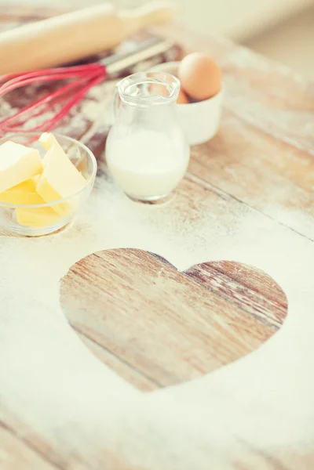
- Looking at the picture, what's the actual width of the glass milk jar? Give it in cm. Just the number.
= 7.5
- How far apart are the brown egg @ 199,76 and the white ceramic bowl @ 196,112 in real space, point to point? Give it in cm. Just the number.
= 3.9
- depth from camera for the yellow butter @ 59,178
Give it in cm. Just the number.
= 78.2
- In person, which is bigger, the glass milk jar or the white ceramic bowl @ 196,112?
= glass milk jar
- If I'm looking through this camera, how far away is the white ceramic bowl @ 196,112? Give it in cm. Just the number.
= 90.5
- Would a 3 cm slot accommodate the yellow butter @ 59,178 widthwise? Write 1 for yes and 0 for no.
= 0
